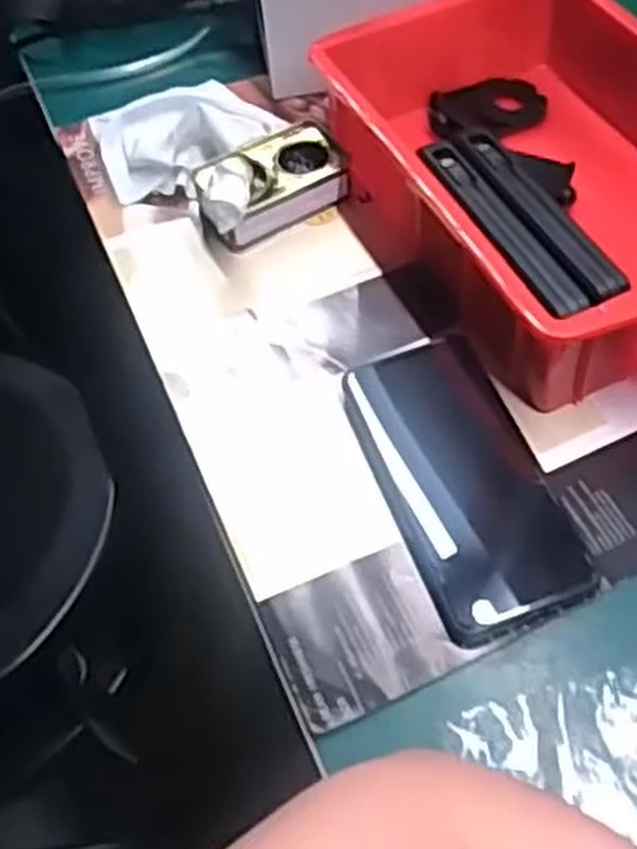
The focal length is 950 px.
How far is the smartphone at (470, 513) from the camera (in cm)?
50.9
